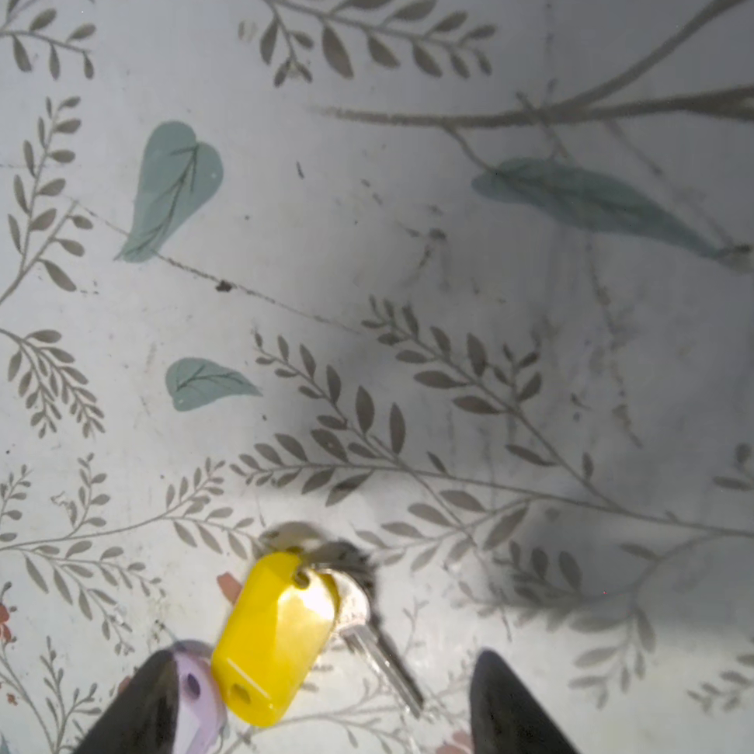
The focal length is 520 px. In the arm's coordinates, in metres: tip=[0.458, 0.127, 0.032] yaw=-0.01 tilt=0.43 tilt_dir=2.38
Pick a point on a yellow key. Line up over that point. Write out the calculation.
Yellow key: at (283, 616)
Going straight down, the gripper lands at: (362, 619)
Error right in the picture ≈ -0.018 m
Error up in the picture ≈ -0.001 m
Picture right, in the arm's axes = (cos(yaw), sin(yaw)) = (cos(-0.01), sin(-0.01)) = (1.000, -0.010)
Picture up, in the arm's axes = (-sin(yaw), cos(yaw)) = (0.010, 1.000)
Move = error right * picture right + error up * picture up = -0.018 * (1.000, -0.010) + (-0.001) * (0.010, 1.000) = (-0.018, -0.001) m
Goal = tip + move = (0.458, 0.127) + (-0.018, -0.001) = (0.440, 0.126) m
Distance to move = sqrt((-0.018)^2 + (-0.001)^2) = 0.018 m
Lined up before moving (within 0.02 m)? 0.018 < 0.02, so yes
